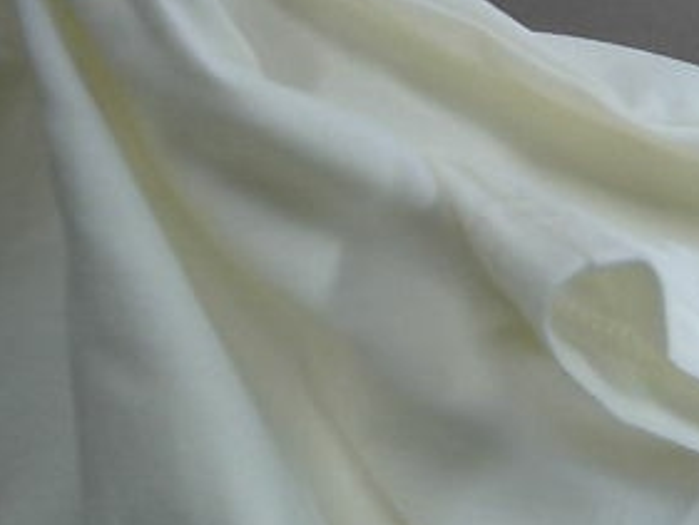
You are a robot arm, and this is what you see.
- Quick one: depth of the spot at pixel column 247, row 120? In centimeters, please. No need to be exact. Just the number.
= 18
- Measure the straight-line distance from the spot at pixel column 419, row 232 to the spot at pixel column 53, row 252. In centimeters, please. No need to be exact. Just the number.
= 6
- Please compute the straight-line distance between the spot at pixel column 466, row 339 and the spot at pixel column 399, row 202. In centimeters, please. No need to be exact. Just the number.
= 3
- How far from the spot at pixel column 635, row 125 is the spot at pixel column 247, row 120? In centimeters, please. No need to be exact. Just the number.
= 11
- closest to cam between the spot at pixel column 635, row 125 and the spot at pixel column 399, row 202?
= spot at pixel column 399, row 202
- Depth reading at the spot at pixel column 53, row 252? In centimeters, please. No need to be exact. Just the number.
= 20
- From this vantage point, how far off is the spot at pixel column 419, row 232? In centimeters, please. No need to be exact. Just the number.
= 20
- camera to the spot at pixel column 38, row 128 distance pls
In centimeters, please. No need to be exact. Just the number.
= 20
